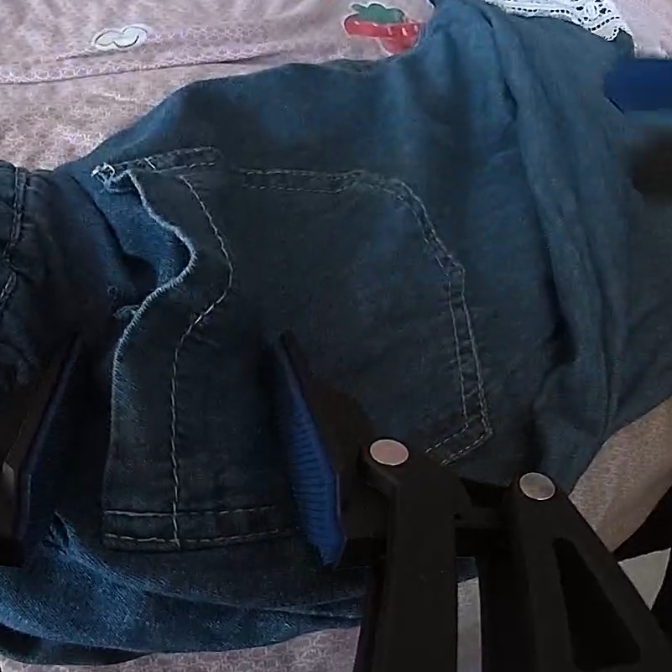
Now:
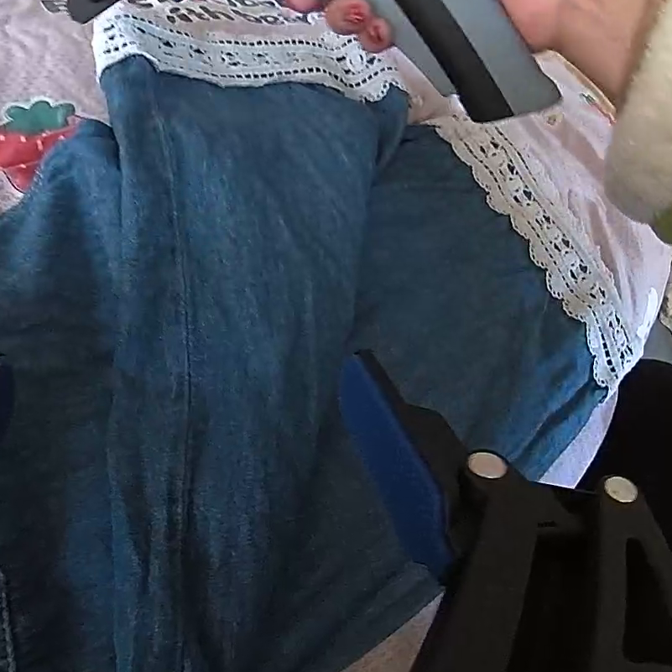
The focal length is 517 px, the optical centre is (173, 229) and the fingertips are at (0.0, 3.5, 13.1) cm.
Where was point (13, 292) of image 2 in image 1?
[439, 95]
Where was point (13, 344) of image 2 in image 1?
[444, 129]
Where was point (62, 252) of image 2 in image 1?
[457, 79]
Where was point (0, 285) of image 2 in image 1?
[431, 89]
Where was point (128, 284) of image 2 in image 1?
[524, 94]
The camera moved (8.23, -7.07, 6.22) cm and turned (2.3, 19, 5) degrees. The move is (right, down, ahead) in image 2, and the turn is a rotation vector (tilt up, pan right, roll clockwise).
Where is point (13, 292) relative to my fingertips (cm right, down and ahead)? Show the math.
Same point in image 1: (439, 95)
Lens distortion: too large to triangulate
Depth ≈ 14.6 cm
Right of the camera ≈ -4.7 cm
Down from the camera ≈ 1.8 cm
From the fingertips = (right, down, depth) − fingertips = (-4.7, 1.8, 14.6) − (0.0, 3.5, 13.1) = (-4.7, -1.7, 1.5) cm
If I closed now, would that point be between the fingertips? no
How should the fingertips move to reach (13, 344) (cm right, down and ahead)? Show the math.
Same point in image 1: (444, 129)
Lens distortion: too large to triangulate
Depth ≈ 13.8 cm
Right of the camera ≈ -4.5 cm
Down from the camera ≈ 3.2 cm
From the fingertips = (right, down, depth) − fingertips = (-4.5, 3.2, 13.8) − (0.0, 3.5, 13.1) = (-4.5, -0.3, 0.7) cm
If I closed now, would that point be between the fingertips? maybe
